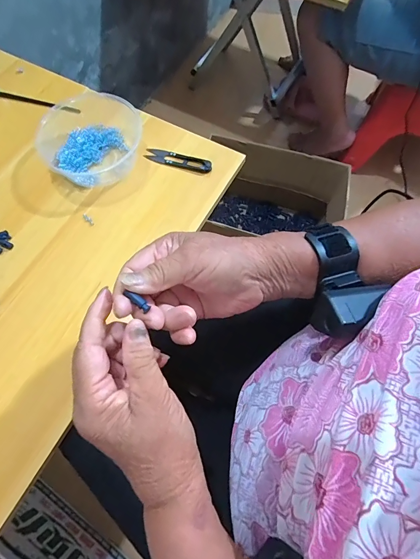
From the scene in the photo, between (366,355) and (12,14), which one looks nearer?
(366,355)

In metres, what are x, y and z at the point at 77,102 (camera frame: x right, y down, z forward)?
(-0.218, -0.292, 0.517)

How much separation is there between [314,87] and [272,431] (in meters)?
0.944

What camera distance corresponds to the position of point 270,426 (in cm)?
29.8

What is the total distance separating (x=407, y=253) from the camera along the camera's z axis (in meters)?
0.276

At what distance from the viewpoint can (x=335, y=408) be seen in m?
0.245

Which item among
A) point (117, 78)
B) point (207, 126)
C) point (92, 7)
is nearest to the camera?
point (92, 7)

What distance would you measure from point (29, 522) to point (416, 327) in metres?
0.721

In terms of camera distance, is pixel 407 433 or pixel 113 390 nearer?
pixel 407 433

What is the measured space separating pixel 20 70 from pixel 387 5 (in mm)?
774

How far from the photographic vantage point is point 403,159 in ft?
3.429

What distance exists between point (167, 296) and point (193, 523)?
15.2 cm

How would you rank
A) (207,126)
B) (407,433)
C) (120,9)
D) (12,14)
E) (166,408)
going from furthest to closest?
(207,126)
(120,9)
(12,14)
(166,408)
(407,433)

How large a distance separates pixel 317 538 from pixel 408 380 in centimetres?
10.0

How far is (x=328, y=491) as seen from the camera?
7.85 inches

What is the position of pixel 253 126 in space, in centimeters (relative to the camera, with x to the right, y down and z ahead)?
(15.2, -53.9, 114.0)

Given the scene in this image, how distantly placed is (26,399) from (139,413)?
23.6 cm

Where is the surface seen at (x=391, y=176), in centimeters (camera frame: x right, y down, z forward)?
(60.0, -34.7, 111.7)

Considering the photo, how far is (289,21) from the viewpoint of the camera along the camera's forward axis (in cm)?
106.6

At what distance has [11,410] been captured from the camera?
36.8cm

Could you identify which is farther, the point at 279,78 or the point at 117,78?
the point at 279,78

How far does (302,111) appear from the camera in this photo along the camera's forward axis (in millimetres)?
1158

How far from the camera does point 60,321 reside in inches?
16.01
